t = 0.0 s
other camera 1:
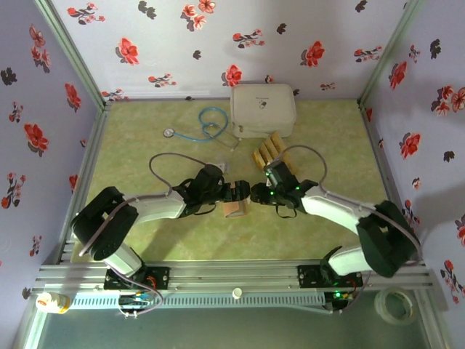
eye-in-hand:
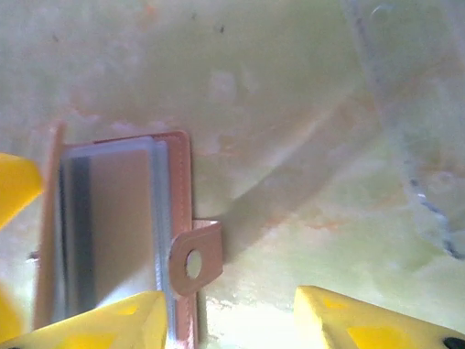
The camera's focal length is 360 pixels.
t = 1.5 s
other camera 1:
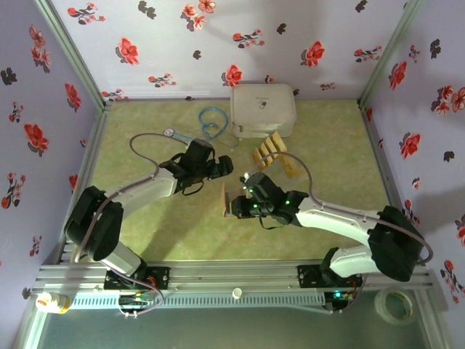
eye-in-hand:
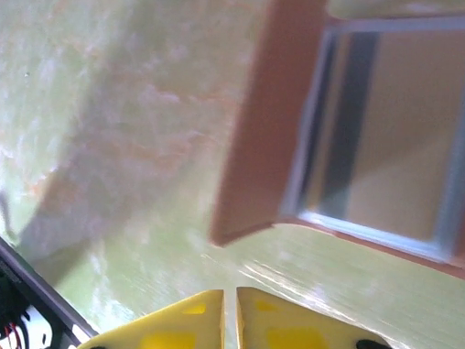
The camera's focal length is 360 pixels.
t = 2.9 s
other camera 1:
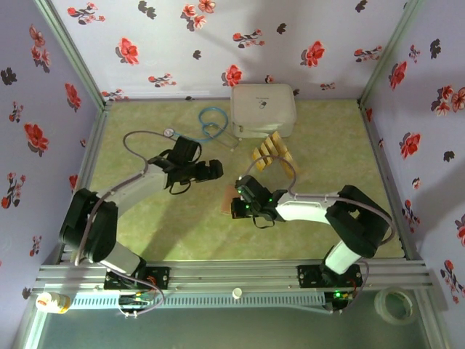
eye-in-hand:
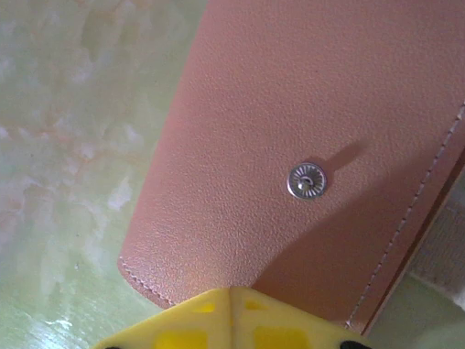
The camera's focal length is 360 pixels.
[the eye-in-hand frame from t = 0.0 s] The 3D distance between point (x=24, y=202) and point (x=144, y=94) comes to 2.9 inches.
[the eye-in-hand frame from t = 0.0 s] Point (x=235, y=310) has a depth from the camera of 6.1 inches.
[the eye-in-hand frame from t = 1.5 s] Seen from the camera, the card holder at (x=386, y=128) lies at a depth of 6.2 inches.
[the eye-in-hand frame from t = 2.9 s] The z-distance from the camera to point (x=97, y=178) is 5.5 inches.
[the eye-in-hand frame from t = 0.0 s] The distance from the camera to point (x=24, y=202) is 6.1 inches.
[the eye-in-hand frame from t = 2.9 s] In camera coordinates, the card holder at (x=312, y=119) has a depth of 3.3 inches.
